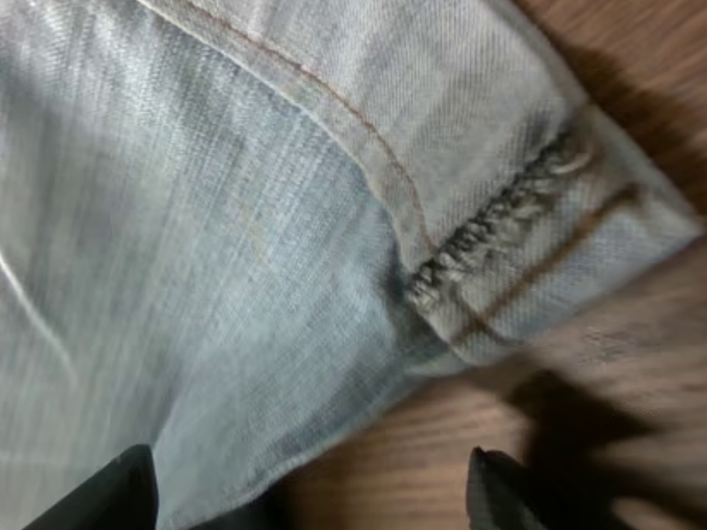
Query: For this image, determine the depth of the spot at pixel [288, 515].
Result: 17.0 cm
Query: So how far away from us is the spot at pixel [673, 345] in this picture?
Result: 7.6 cm
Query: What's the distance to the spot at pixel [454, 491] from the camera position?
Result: 11.3 cm
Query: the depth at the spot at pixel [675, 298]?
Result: 7.4 cm
